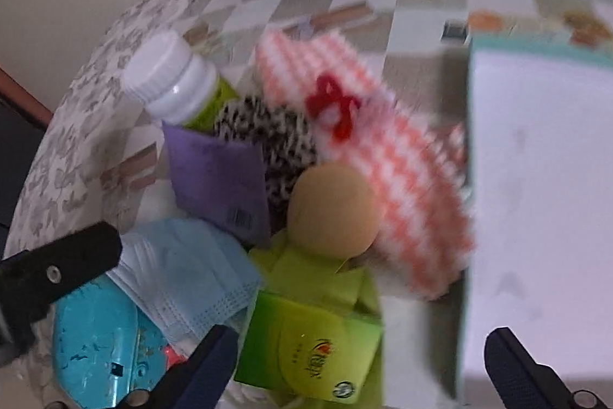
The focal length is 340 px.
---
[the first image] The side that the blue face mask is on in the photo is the left.
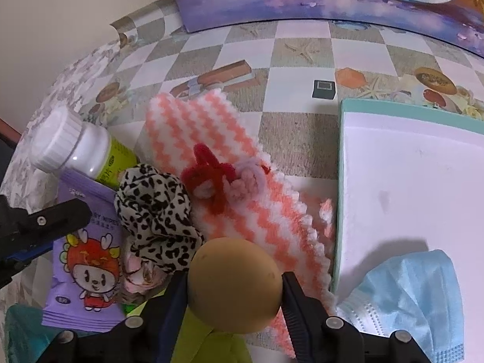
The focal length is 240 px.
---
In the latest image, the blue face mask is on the right.
